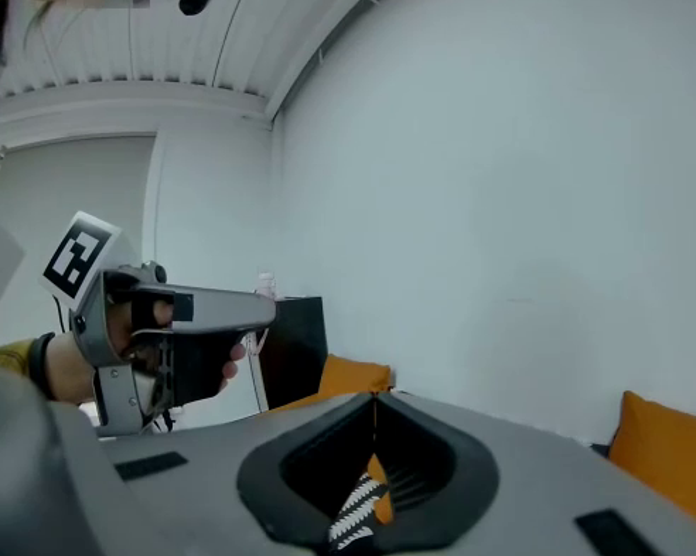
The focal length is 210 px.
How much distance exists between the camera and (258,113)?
1542mm

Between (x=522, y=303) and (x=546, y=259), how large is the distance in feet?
0.39

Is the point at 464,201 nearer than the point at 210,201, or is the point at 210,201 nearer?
the point at 464,201

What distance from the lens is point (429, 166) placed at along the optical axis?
0.60 meters

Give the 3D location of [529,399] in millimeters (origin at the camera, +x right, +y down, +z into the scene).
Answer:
(448, 313, 377)

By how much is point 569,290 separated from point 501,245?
0.19 meters

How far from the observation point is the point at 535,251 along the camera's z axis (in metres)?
0.38

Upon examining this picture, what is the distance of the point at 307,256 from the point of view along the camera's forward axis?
125.3 cm

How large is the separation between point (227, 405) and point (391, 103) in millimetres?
1917

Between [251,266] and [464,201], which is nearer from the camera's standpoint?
[464,201]

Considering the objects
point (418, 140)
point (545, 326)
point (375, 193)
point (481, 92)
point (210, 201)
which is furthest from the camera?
point (210, 201)

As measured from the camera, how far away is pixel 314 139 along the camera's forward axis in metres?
1.16

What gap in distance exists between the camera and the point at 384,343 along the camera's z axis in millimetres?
799

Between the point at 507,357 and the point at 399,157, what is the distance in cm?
72.0

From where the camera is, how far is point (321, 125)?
1.10 meters

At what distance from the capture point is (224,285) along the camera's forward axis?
4.726 ft

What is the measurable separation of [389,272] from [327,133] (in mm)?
871

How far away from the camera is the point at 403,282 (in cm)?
70.5

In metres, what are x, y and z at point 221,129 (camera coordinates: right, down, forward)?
(-1.068, -1.197, 1.456)

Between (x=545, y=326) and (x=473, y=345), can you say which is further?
(x=473, y=345)

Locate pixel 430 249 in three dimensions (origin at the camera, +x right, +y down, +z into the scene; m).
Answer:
(0.250, -0.088, 0.615)

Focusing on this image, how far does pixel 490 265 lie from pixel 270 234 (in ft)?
5.06

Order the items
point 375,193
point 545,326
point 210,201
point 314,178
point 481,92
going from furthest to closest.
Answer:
point 210,201 → point 314,178 → point 375,193 → point 481,92 → point 545,326
